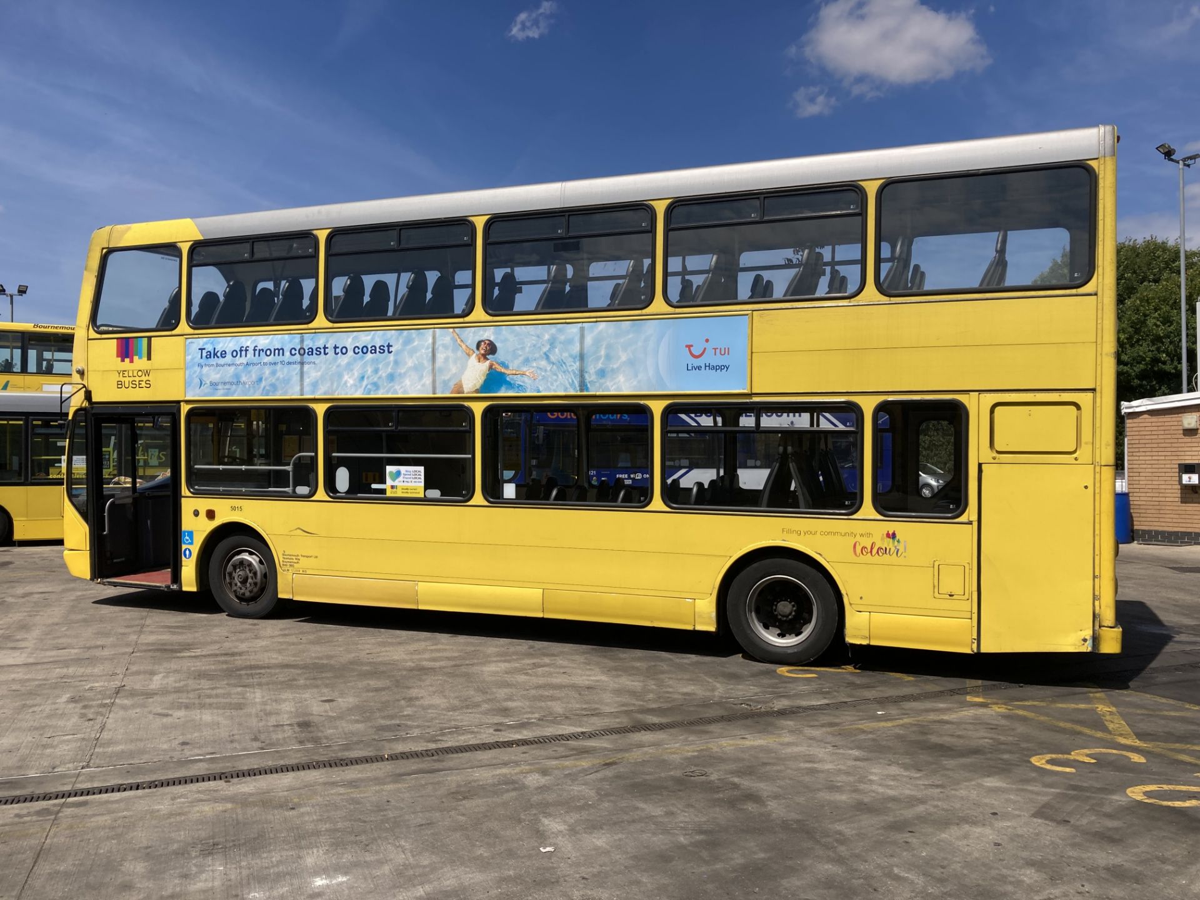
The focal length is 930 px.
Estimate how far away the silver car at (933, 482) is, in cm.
755.9
